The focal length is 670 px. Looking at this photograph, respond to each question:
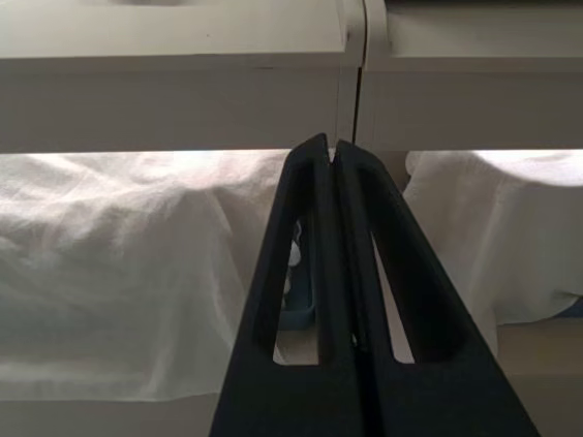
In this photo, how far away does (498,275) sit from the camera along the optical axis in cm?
85.5

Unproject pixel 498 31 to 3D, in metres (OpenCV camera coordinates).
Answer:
(0.165, -0.150, 0.534)

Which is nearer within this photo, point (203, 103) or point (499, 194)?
point (203, 103)

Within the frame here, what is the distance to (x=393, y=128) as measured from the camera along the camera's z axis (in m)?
0.568

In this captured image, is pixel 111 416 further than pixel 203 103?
Yes

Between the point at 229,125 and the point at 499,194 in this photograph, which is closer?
the point at 229,125

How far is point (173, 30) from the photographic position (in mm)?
528

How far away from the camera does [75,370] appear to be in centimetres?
87.3

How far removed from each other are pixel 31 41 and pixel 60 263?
1.235 ft

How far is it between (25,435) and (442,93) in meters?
0.778

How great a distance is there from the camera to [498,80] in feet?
1.736

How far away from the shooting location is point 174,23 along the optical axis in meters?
0.536

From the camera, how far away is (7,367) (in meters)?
0.874

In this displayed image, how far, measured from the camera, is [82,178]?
0.843 m

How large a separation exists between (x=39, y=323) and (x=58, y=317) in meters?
0.027

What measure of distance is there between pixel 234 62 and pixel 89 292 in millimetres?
448

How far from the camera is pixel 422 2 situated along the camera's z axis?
0.560 metres

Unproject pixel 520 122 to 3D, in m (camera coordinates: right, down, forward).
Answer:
(0.191, -0.081, 0.565)

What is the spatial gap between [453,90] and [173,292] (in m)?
0.454

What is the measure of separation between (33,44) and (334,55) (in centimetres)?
23.4

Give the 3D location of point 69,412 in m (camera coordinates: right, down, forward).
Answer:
(-0.303, 0.264, 0.915)
